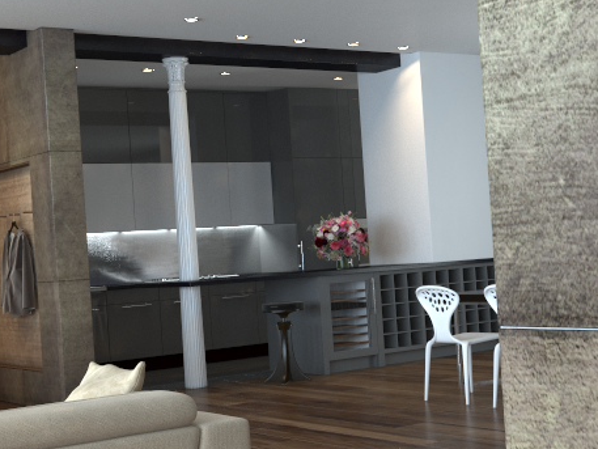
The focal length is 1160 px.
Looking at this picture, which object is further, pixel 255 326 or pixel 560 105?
pixel 255 326

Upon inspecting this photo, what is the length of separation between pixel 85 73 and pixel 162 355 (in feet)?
9.77

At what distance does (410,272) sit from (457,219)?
728 mm

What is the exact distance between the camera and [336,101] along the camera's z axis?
13.5 meters

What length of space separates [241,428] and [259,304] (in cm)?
890

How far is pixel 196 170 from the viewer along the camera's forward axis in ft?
42.3

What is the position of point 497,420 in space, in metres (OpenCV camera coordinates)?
(1.24, 1.22, 7.17)

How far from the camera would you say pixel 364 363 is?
1084 centimetres

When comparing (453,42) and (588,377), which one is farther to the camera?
(453,42)

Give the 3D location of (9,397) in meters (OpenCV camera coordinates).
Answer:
(-2.47, 1.48, 9.95)

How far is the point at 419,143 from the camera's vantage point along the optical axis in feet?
37.2

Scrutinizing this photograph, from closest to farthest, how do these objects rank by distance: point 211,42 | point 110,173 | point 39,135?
point 39,135 < point 211,42 < point 110,173

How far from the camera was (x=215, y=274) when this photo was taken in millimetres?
12963

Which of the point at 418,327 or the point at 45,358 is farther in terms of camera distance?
the point at 418,327

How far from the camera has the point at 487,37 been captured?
172 cm

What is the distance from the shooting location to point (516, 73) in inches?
66.1

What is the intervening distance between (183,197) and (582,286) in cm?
872

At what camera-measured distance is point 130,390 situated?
4164mm

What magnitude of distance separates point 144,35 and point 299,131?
12.4 feet

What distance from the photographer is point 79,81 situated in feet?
39.0

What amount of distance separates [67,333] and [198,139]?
4.32 meters

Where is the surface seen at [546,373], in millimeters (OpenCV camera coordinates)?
(355, 214, 1653)

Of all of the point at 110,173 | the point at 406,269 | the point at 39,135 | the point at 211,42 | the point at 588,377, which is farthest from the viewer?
the point at 110,173
